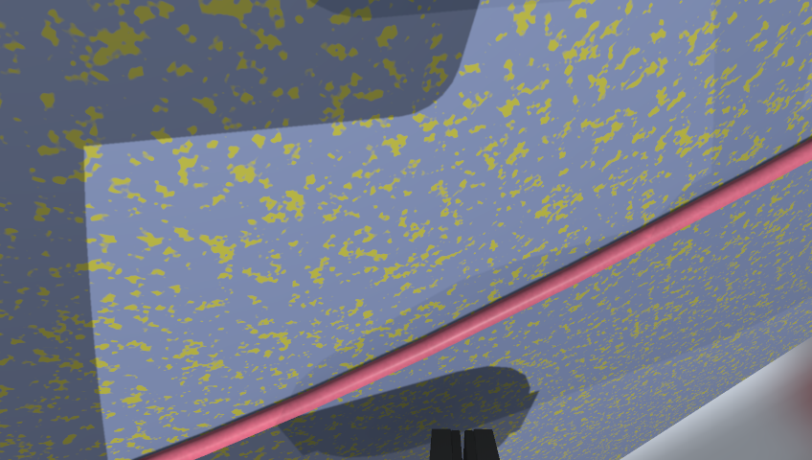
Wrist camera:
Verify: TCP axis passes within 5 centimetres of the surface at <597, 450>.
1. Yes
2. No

2.

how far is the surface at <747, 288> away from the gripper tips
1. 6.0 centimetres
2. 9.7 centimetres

2.

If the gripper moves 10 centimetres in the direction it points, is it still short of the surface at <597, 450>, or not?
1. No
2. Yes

1.

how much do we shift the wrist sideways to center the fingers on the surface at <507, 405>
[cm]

Right 1.5 centimetres.

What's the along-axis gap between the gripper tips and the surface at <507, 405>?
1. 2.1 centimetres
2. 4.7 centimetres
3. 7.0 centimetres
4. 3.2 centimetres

1.

